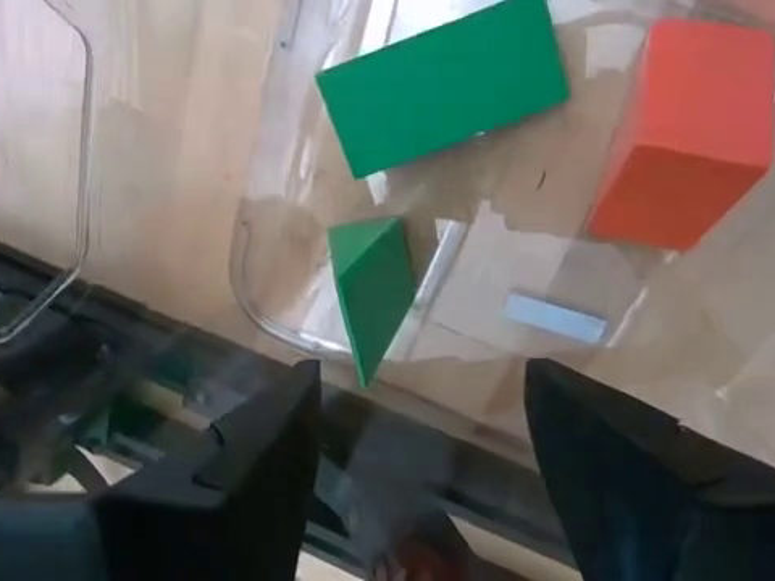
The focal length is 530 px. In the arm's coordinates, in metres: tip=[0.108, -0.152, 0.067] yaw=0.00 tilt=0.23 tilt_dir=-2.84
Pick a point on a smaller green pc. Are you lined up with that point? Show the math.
Smaller green pc: pixel (377, 291)
Where the gripper would land: (450, 256)
Offset right in the picture ≈ -0.018 m
Offset up in the picture ≈ 0.001 m
Picture right, in the arm's axes = (cos(yaw), sin(yaw)) = (cos(0.00), sin(0.00)) = (1.000, 0.000)
Picture up, in the arm's axes = (-sin(yaw), cos(yaw)) = (0.000, 1.000)
Move = offset right · picture right + offset up · picture up = -0.018 · (1.000, 0.000) + 0.001 · (0.000, 1.000) = (-0.018, 0.001) m
Target = tip + move = (0.108, -0.152) + (-0.018, 0.001) = (0.090, -0.151) m
Distance to move = √((-0.018)² + 0.001²) = 0.018 m
Lined up (within 0.02 m)? 0.018 < 0.02, so yes
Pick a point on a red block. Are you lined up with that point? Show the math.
Red block: pixel (685, 133)
Where the gripper would land: (450, 256)
Offset right in the picture ≈ 0.055 m
Offset up in the picture ≈ 0.047 m
Picture right, in the arm's axes = (cos(yaw), sin(yaw)) = (cos(0.00), sin(0.00)) = (1.000, 0.000)
Picture up, in the arm's axes = (-sin(yaw), cos(yaw)) = (0.000, 1.000)
Move = offset right · picture right + offset up · picture up = 0.055 · (1.000, 0.000) + 0.047 · (0.000, 1.000) = (0.055, 0.047) m
Target = tip + move = (0.108, -0.152) + (0.055, 0.047) = (0.163, -0.105) m
Distance to move = √(0.055² + 0.047²) = 0.072 m
Lined up (within 0.02 m)? 0.072 ≥ 0.02, so no
